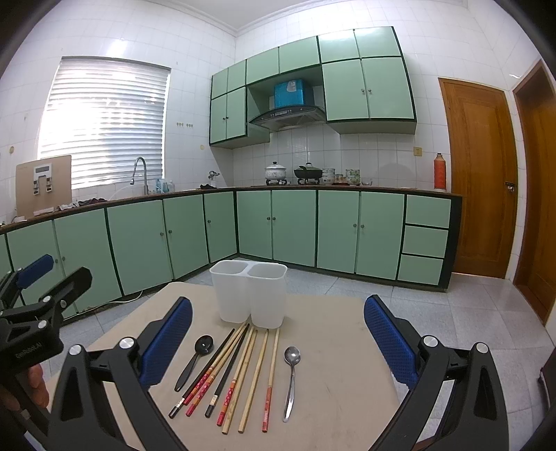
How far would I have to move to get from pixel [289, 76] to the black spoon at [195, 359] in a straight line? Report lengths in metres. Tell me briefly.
Straight-line distance, pixel [289, 76] to the black spoon at [195, 359]: 2.40 metres.
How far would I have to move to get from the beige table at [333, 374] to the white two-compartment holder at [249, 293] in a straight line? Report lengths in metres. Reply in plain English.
Straight-line distance, the beige table at [333, 374] to the white two-compartment holder at [249, 293]: 0.22 metres.
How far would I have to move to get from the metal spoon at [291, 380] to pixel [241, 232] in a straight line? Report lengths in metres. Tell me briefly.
Straight-line distance, the metal spoon at [291, 380] to pixel [241, 232]: 2.11 metres.
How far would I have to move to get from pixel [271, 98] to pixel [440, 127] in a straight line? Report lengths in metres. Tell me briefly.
Straight-line distance, pixel [271, 98] to pixel [440, 127]: 2.03 metres.
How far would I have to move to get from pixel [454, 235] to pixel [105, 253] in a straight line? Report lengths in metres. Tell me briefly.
Straight-line distance, pixel [454, 235] to pixel [105, 253]: 2.54 metres.
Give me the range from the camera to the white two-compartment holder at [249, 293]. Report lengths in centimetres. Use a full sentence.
The white two-compartment holder at [249, 293] lies at roughly 40 centimetres from the camera.
